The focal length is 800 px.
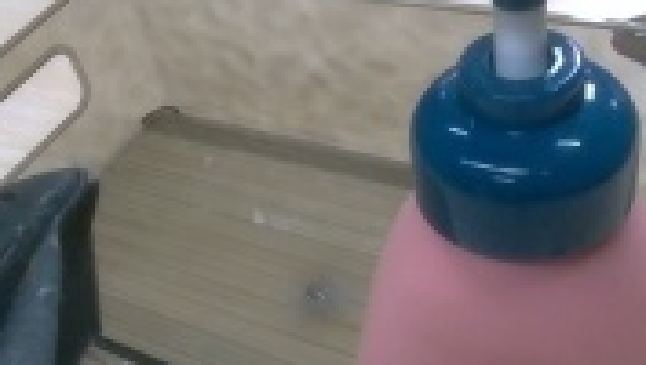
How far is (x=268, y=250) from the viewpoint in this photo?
299 mm

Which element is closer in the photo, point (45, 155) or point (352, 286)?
point (352, 286)

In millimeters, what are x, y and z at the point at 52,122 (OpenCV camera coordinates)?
(-133, -30, 388)

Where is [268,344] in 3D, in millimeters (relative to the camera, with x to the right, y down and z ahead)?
(-19, 55, 269)

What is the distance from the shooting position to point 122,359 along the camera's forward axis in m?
0.180

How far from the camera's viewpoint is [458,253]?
0.135 meters

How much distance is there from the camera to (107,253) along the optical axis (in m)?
0.312

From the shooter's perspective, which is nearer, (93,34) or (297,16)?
(297,16)

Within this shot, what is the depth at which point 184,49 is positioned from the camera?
1.115ft

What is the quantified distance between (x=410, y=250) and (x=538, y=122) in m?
0.036

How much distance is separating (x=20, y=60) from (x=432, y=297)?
0.722 ft

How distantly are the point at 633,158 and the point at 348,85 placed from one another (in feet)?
0.621

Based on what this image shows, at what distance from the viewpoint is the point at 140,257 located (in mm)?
308

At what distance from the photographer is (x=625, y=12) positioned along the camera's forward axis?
0.369m

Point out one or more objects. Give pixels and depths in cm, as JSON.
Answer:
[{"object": "bottle", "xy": [538, 337], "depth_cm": 13.3}]

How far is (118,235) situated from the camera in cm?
31.9

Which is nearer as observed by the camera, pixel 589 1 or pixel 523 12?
pixel 523 12

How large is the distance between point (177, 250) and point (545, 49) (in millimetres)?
213
